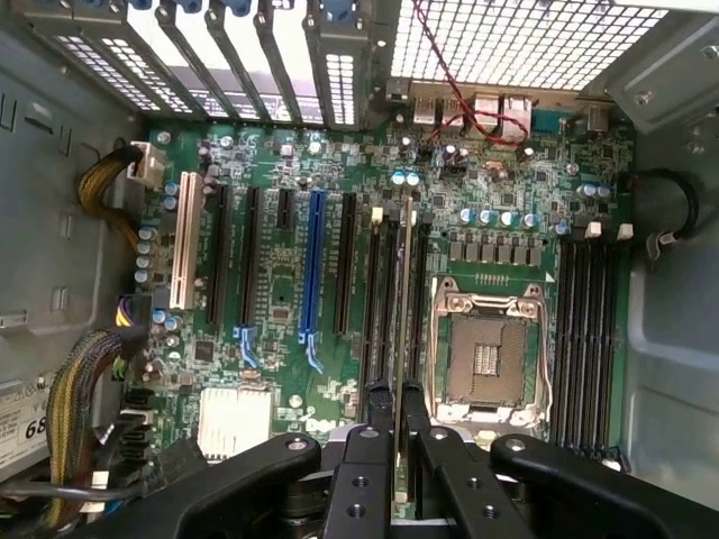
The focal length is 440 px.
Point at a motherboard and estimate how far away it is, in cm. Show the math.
Position in the image: (278, 246)
Endpoints: (136, 292), (627, 278)
Size in pixels = sqrt((627 - 136)**2 + (292 - 278)**2) = 491 px
Real size ~ 32.0 cm
Depth = focal length * real size / size in pixels = 440 * 32.0 / 491 = 28.7 cm
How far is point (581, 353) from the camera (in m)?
0.283
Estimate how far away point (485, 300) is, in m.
0.285
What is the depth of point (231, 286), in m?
0.286
